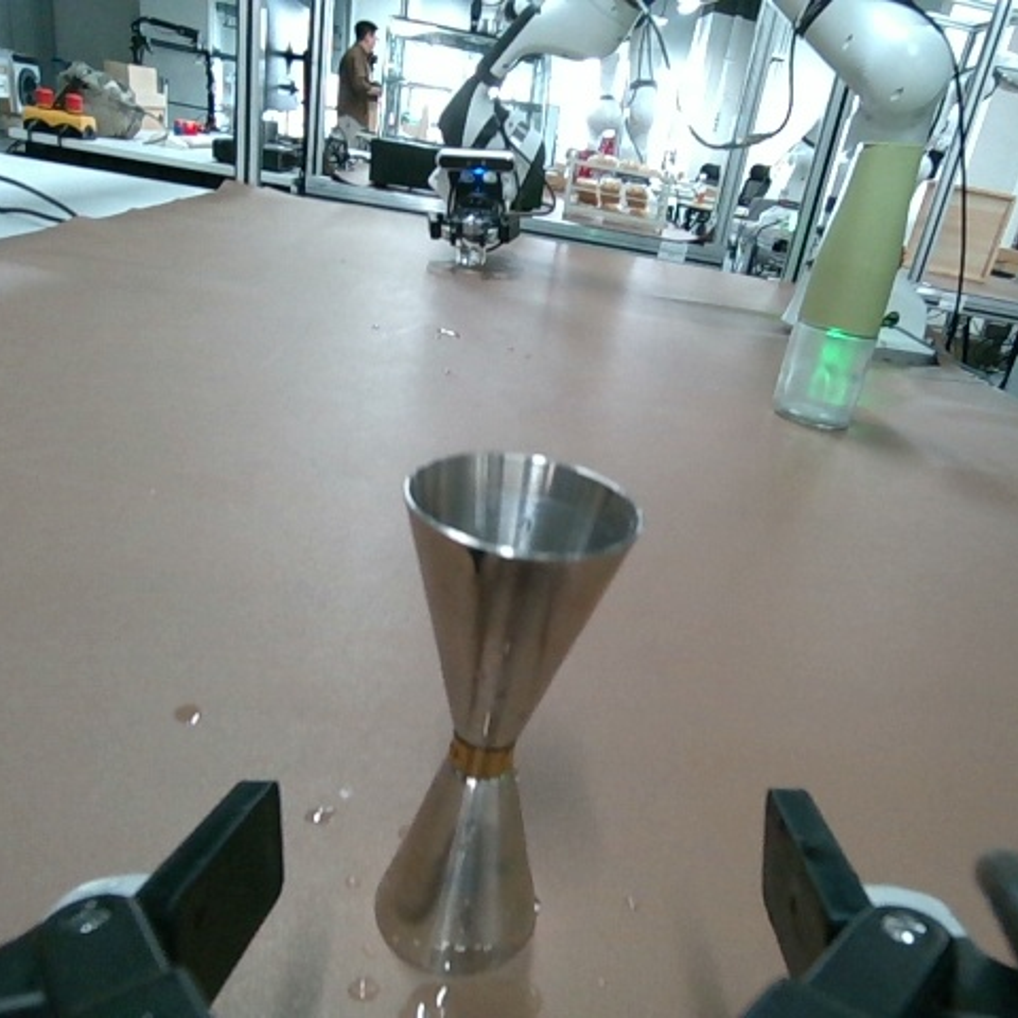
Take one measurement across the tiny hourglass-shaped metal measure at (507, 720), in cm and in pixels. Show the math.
True size ≈ 12.5 cm
Edge pixels: (490, 965), (527, 455)
Size in pixels = √((527 − 490)² + (965 − 455)²) = 511 px
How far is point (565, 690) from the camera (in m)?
0.31
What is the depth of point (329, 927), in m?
0.20
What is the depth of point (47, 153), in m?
2.08
